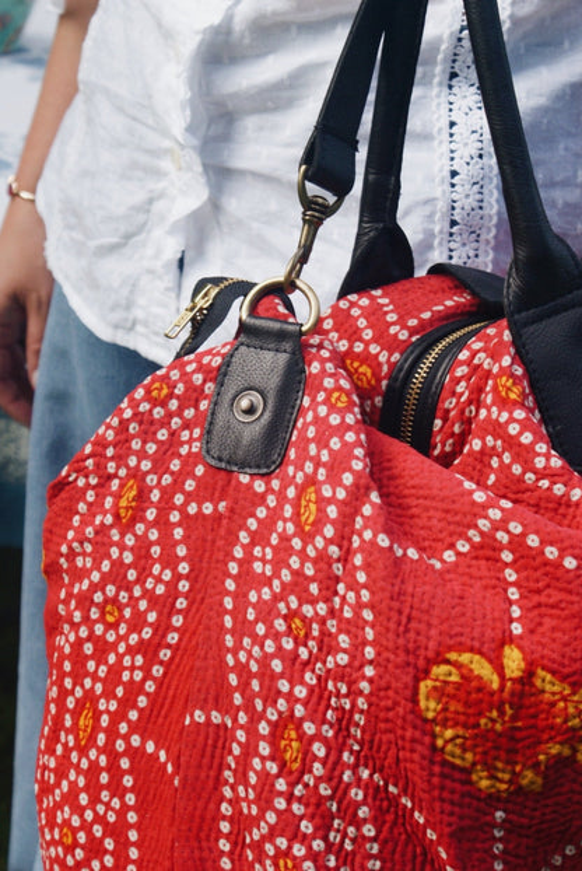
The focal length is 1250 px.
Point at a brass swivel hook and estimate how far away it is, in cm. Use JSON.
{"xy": [308, 227], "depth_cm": 58.3}
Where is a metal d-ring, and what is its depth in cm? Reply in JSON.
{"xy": [281, 286], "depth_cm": 59.8}
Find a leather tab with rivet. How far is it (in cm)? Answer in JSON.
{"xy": [256, 398], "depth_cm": 57.8}
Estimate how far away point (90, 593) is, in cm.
61.4
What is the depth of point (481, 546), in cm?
52.7
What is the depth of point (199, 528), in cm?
59.1
